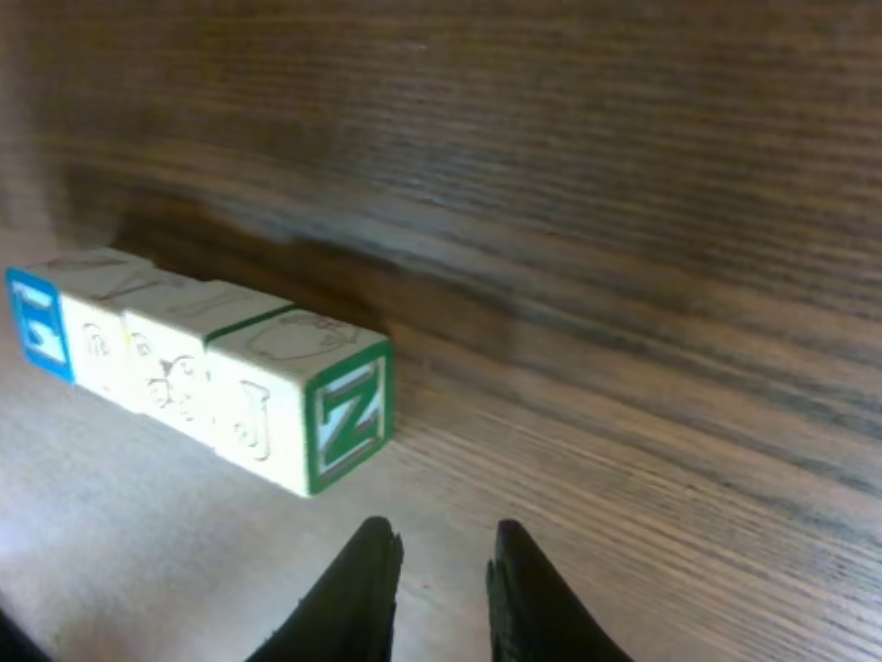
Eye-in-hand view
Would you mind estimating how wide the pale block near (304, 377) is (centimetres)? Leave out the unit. 3.9
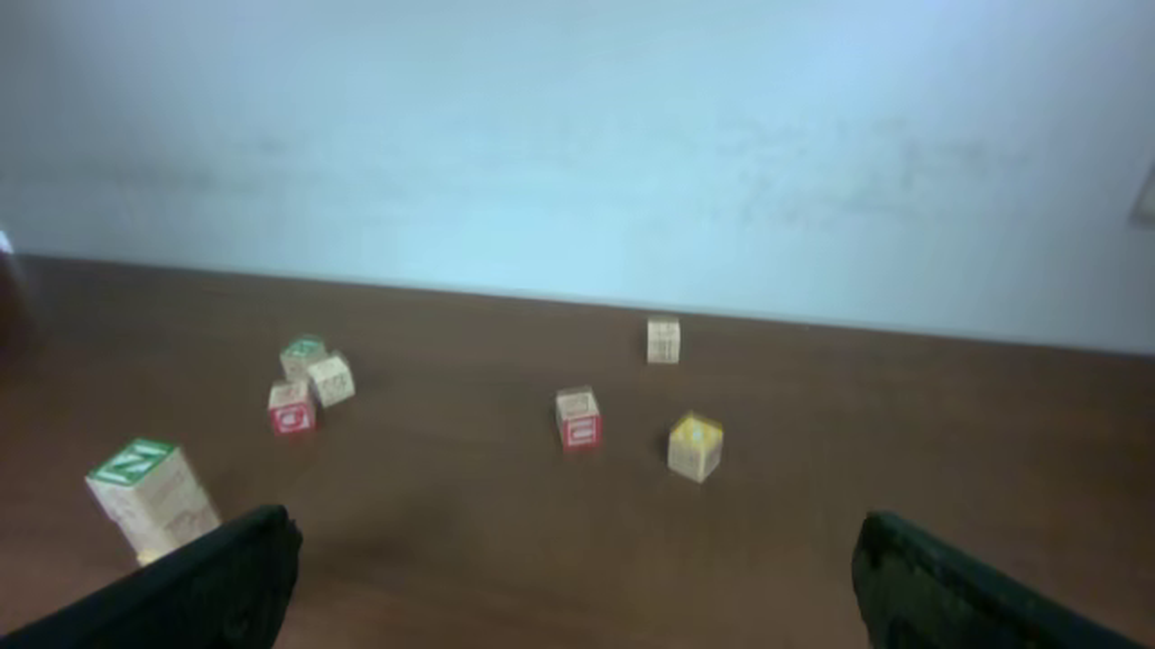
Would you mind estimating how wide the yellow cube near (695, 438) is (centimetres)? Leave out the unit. 4.0
